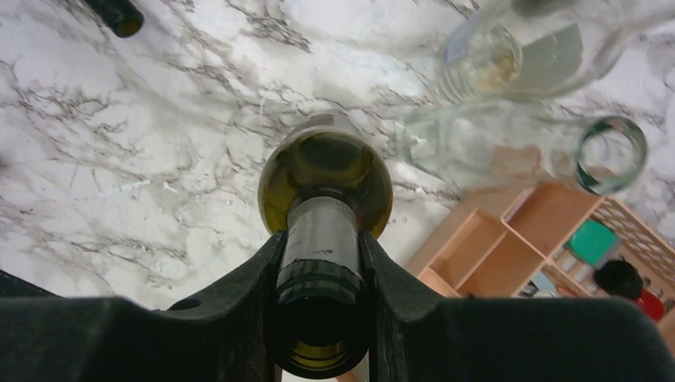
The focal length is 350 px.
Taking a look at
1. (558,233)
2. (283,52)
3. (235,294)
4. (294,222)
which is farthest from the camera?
(283,52)

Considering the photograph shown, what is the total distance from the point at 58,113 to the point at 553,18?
44.7cm

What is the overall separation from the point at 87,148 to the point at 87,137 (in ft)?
0.039

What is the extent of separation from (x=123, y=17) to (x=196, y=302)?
0.311 metres

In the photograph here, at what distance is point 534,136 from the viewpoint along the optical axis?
15.5cm

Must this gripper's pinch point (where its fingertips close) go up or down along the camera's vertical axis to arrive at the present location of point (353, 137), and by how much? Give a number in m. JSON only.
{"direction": "up", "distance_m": 0.047}

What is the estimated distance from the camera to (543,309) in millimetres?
34

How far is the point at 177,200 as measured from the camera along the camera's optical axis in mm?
378

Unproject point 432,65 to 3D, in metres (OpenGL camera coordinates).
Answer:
(0.099, 0.135, -0.366)

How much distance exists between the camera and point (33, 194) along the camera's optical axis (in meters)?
0.369

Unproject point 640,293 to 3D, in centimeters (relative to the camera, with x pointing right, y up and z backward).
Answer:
(34.2, -11.4, -38.8)

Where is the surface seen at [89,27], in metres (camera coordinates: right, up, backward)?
(-0.250, 0.166, -0.341)

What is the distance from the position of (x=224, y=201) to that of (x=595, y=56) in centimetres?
34.4

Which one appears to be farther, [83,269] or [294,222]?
[83,269]

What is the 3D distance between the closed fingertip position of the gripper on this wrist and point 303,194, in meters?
0.023

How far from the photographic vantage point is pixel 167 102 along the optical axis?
0.358m

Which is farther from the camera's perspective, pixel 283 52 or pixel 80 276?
pixel 80 276

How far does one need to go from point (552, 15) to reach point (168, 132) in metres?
0.351

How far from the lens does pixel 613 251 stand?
1.267 ft

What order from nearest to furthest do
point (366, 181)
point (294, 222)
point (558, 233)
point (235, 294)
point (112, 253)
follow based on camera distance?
point (235, 294) → point (294, 222) → point (366, 181) → point (558, 233) → point (112, 253)

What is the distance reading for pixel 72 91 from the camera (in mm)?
352

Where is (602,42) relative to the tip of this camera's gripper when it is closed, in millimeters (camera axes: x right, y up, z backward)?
(157, 106, -48)

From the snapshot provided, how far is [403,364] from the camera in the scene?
0.174 feet

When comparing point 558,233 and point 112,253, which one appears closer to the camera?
point 558,233

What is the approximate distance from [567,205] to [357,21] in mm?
280

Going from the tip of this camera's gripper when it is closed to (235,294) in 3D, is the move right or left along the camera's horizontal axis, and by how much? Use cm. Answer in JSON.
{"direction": "left", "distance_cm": 1.9}

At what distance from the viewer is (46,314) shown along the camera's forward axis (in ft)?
0.109
